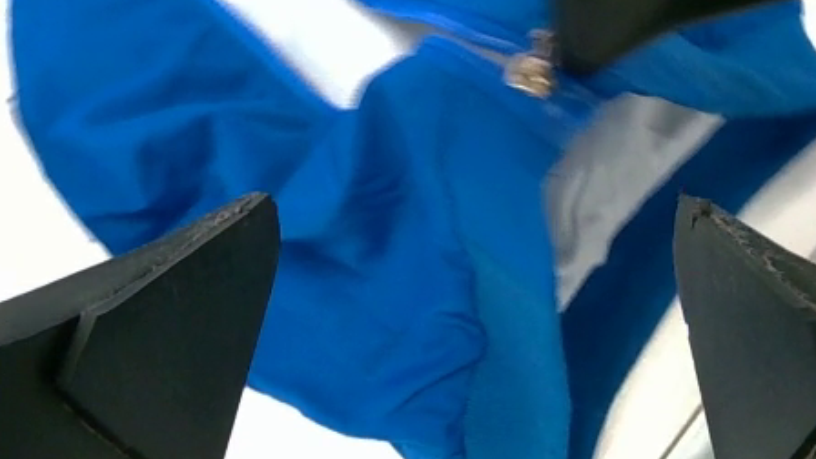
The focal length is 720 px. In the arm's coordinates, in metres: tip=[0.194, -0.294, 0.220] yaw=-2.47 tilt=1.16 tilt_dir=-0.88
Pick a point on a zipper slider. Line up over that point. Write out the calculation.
Zipper slider: pixel (530, 71)
Spot straight below the gripper: (493, 254)
Error right in the picture ≈ 0.013 m
Error up in the picture ≈ 0.042 m
Picture right, in the arm's axes = (cos(yaw), sin(yaw)) = (cos(-2.47), sin(-2.47)) = (-0.783, -0.622)
Picture up, in the arm's axes = (-sin(yaw), cos(yaw)) = (0.622, -0.783)
Move = error right × picture right + error up × picture up = 0.013 × (-0.783, -0.622) + 0.042 × (0.622, -0.783) = (0.016, -0.041) m
Target = tip + move = (0.194, -0.294) + (0.016, -0.041) = (0.210, -0.335) m
Distance to move = √(0.016² + (-0.041)²) = 0.044 m
Already lined up (within 0.02 m)? 0.044 ≥ 0.02, so no
